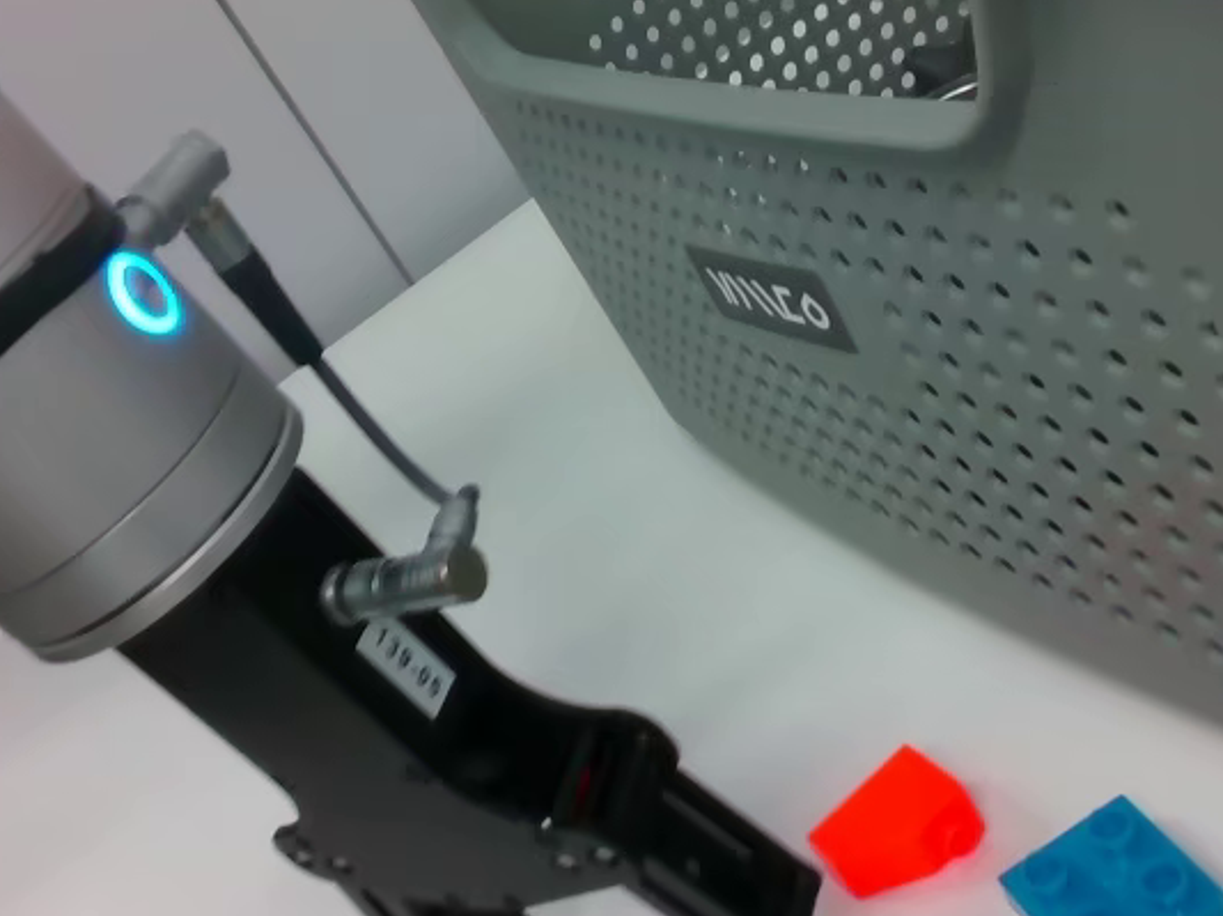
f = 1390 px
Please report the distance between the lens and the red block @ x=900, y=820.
Roughly 293 millimeters.
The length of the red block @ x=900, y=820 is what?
Roughly 33 millimeters.
